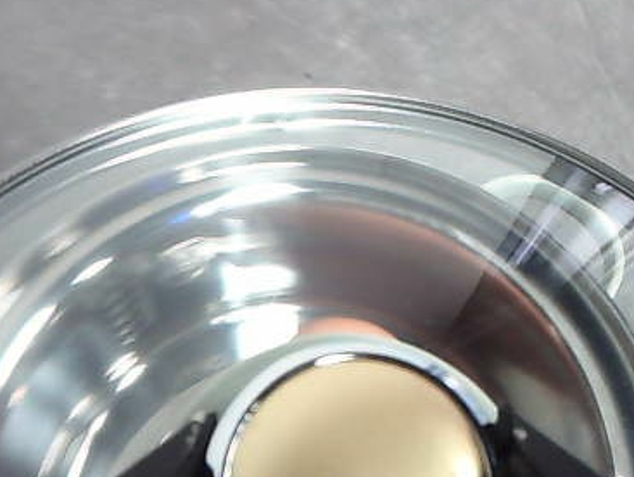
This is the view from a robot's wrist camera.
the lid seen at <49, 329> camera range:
183 millimetres
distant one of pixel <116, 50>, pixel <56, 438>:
Pixel <116, 50>
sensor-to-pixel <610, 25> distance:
563 millimetres
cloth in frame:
No
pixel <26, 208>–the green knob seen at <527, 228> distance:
Not in view
